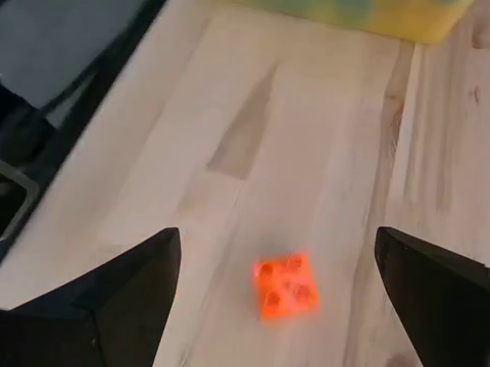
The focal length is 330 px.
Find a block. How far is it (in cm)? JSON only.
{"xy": [284, 285], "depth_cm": 17.9}
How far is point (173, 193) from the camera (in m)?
0.228
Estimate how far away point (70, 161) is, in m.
0.242
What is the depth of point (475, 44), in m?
0.278
